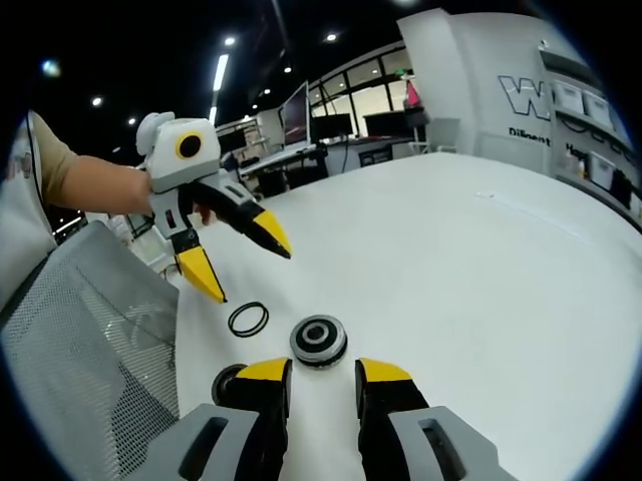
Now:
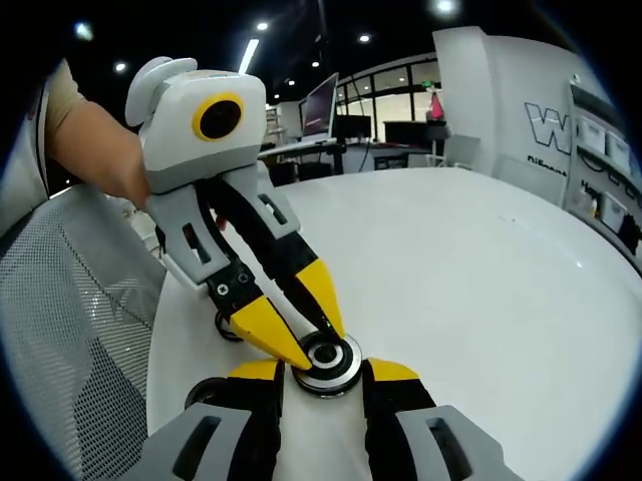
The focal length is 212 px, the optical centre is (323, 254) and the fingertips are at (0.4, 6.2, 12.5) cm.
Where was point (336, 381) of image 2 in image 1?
[324, 353]
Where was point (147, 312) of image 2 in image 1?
[167, 330]
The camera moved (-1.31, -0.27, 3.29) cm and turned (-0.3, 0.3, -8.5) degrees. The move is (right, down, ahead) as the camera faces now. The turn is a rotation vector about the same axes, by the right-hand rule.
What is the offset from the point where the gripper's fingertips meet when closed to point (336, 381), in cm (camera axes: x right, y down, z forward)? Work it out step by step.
Match in image 1: (324, 353)
Lens distortion: too large to triangulate
Depth ≈ 9.8 cm
Right of the camera ≈ 0.7 cm
Down from the camera ≈ 6.8 cm
From the fingertips = (right, down, depth) - fingertips = (0.7, 6.8, 9.8) - (0.4, 6.2, 12.5) = (0.3, 0.6, -2.7) cm
Would closing now pinch that exact spot? maybe
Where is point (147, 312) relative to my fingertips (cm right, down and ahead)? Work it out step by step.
Match in image 1: (167, 330)
Lens distortion: too large to triangulate
Depth ≈ 21.4 cm
Right of the camera ≈ -24.7 cm
Down from the camera ≈ 8.2 cm
From the fingertips = (right, down, depth) - fingertips = (-24.7, 8.2, 21.4) - (0.4, 6.2, 12.5) = (-25.1, 2.0, 8.9) cm
Would closing now pinch that exact spot? no
